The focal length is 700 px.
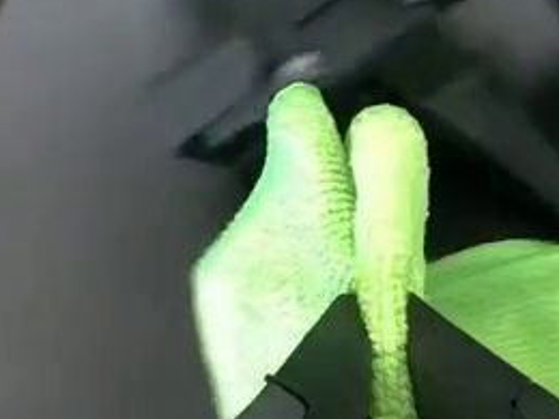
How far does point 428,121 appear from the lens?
0.184m

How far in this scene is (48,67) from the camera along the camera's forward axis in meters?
0.281

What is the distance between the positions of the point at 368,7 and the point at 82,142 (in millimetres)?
123

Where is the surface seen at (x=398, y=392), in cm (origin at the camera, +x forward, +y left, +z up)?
(8.7, -1.5, -2.3)

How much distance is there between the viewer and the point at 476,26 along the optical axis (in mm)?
223

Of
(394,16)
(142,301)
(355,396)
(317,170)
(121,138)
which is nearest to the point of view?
(355,396)

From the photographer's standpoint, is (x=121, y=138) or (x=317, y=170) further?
(x=121, y=138)

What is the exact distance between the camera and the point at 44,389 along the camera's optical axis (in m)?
0.205

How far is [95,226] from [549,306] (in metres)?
0.143

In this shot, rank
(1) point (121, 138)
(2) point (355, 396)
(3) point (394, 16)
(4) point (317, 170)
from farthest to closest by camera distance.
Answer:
(1) point (121, 138) → (3) point (394, 16) → (4) point (317, 170) → (2) point (355, 396)

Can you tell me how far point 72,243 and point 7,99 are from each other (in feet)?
0.271

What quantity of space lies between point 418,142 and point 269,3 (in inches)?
5.99

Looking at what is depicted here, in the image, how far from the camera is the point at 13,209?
247 mm

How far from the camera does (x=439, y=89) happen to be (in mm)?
177

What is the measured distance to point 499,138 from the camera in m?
0.178

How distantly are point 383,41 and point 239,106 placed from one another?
39 mm

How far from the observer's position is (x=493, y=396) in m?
0.070

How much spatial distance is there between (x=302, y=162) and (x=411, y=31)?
0.059 meters

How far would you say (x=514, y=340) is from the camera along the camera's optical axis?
15.4 cm

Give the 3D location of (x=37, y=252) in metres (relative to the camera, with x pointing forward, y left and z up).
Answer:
(0.233, 0.079, -0.014)

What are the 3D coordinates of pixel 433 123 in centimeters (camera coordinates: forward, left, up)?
(18.4, -4.1, 2.3)

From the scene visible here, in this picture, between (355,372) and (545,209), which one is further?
(545,209)

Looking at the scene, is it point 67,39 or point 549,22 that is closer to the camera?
point 549,22
